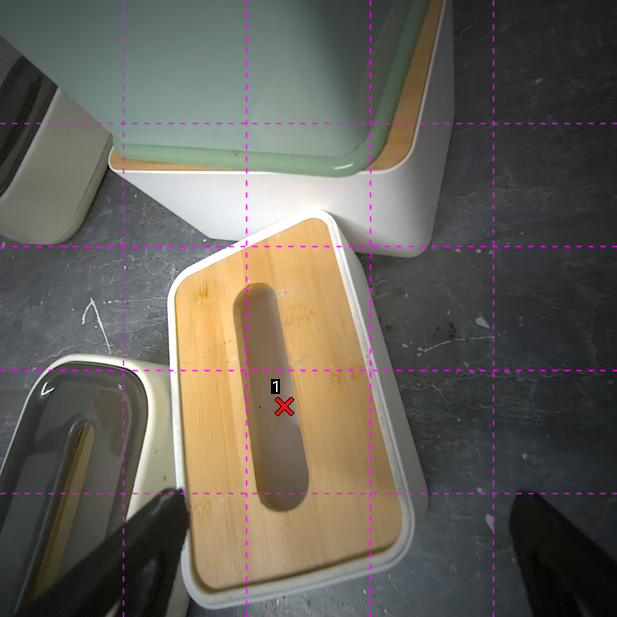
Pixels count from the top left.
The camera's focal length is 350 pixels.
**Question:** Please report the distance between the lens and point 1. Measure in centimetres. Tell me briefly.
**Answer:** Depth: 18.9 centimetres.

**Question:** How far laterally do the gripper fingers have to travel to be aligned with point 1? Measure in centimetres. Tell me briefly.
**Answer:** Approximately 3.9 centimetres to the left.

